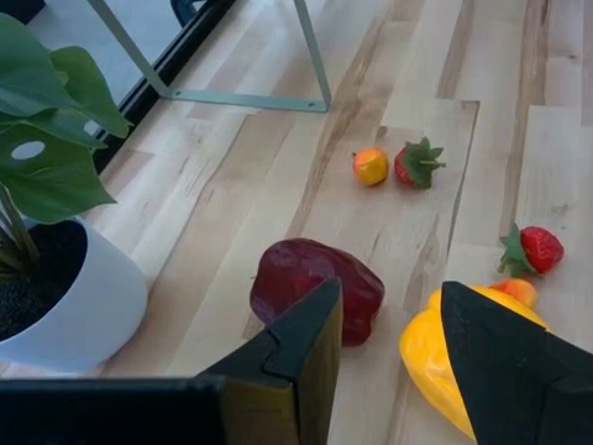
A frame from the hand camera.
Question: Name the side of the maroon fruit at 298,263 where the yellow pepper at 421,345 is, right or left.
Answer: Right.

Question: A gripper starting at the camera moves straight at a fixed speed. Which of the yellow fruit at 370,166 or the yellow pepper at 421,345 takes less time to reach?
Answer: The yellow pepper.

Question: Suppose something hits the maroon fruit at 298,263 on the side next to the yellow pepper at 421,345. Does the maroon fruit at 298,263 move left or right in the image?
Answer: Left.

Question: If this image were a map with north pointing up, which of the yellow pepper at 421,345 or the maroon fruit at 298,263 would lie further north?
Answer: The maroon fruit.

